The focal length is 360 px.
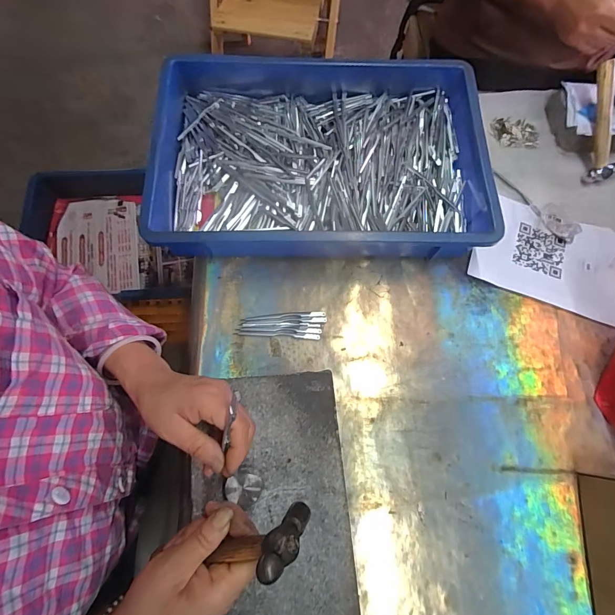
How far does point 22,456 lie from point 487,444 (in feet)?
1.49

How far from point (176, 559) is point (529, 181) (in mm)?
638

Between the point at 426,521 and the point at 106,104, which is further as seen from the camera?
the point at 106,104

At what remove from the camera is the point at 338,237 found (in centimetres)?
42.4

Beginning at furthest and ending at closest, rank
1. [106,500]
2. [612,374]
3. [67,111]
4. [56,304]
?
[67,111] → [612,374] → [56,304] → [106,500]

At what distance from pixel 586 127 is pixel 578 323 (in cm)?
28.9

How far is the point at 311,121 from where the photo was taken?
53.4 centimetres

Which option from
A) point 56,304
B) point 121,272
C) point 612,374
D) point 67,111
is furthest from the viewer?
point 67,111

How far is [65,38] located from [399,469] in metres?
1.74

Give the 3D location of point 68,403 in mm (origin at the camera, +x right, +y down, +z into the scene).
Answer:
(-195, 78, 292)

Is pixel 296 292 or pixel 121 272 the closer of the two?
pixel 296 292

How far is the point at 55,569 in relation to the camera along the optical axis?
10.54 inches

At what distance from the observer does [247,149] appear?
510 mm

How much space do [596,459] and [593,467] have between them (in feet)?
0.03

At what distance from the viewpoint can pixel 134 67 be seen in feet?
4.02

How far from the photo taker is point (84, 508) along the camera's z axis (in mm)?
291

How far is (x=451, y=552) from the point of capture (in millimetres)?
390

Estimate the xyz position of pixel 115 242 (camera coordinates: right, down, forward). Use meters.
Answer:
(-0.419, -0.142, 0.784)

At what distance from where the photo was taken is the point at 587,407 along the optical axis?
1.445 feet

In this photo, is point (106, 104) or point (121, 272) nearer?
point (121, 272)

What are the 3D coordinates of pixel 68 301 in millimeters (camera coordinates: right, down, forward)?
(-252, -6, 379)

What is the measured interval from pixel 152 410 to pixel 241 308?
183 millimetres

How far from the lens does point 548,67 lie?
2.144 ft
